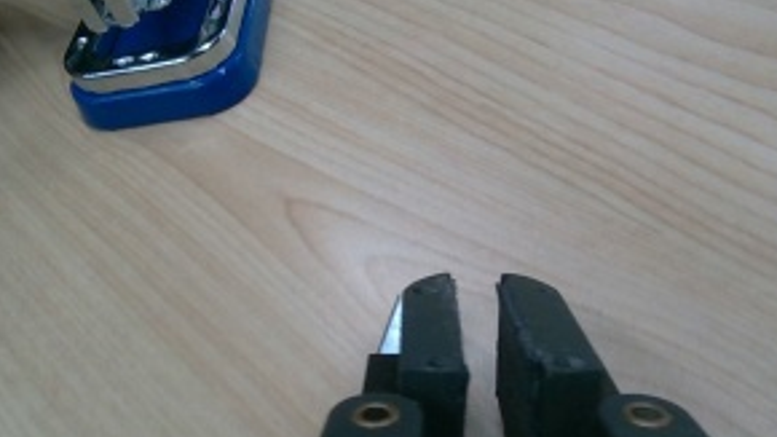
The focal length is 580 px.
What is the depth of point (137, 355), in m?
0.133
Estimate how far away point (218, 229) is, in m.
0.150
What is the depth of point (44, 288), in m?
0.148
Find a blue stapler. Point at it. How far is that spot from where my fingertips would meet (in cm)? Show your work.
Where the fingertips would meet: pixel (476, 328), depth: about 11.2 cm
Blue stapler: pixel (164, 46), depth: about 16.8 cm
Forward = object depth - fingertip depth = 16.8 - 11.2 = 5.6 cm
Right of the fingertips: about -8.6 cm
Down from the fingertips: about -7.8 cm
Straight-line distance = sqrt(forward^2 + right^2 + down^2) = sqrt(5.6^2 + (-8.6)^2 + (-7.8)^2) = 12.9 cm
